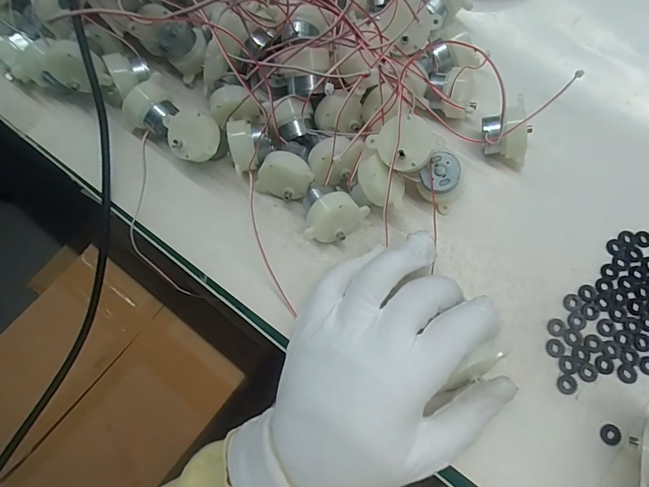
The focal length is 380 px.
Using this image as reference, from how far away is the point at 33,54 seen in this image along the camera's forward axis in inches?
11.00

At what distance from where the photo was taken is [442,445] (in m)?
0.19

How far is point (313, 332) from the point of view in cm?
21.0

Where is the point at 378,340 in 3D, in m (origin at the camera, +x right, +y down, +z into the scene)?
(0.028, 0.048, 0.191)

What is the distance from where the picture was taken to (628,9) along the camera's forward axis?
28.3 centimetres

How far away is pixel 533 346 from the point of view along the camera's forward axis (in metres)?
0.22

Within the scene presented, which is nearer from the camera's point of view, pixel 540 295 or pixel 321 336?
pixel 321 336

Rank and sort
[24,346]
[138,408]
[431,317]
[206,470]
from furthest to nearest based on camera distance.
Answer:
[24,346] > [138,408] > [206,470] > [431,317]

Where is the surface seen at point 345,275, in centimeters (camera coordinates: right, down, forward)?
(1.3, 1.8, 22.1)

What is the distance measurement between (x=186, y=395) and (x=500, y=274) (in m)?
0.39

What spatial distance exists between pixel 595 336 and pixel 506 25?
23.4 cm

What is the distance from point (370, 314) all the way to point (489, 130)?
140mm

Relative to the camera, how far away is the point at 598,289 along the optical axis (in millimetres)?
228

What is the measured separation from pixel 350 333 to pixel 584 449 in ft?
0.49

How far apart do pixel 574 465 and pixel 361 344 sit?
14.1 centimetres

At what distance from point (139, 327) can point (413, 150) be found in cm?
42.6

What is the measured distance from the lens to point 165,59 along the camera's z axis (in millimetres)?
297

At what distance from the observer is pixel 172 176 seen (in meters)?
0.27

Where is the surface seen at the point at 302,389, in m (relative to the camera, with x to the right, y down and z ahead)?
(-0.011, 0.077, 0.205)

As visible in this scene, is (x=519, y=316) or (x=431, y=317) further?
(x=519, y=316)

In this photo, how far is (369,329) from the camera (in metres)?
0.20

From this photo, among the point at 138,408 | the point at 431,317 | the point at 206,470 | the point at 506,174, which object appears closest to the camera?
the point at 431,317

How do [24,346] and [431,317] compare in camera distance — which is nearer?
[431,317]
